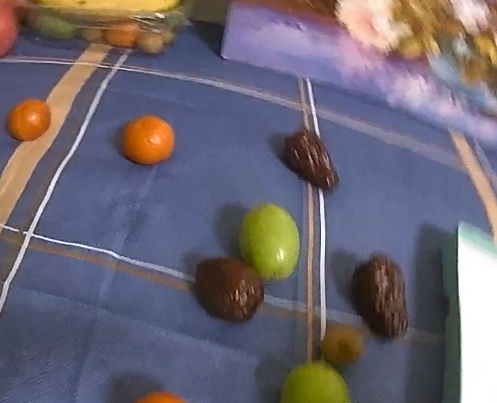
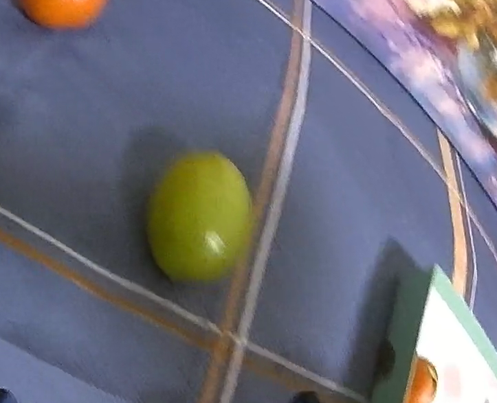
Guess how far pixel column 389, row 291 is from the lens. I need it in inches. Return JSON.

{"estimate_in": 10.2}

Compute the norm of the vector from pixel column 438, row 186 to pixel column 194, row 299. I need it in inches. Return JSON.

{"estimate_in": 11.0}

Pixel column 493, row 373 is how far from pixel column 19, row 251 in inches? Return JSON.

{"estimate_in": 15.4}

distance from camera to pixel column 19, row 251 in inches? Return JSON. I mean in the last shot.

{"estimate_in": 5.1}

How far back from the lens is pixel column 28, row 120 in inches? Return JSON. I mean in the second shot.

{"estimate_in": 5.8}

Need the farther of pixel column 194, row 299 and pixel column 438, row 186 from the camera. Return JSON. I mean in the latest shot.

{"estimate": "pixel column 438, row 186"}

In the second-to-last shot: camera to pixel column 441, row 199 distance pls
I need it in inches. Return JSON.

{"estimate_in": 15.0}

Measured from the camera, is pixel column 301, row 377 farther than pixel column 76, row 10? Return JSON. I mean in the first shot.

{"estimate": false}

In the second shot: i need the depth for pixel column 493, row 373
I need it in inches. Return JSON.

{"estimate_in": 12.7}

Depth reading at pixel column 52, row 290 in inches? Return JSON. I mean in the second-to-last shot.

{"estimate_in": 8.9}

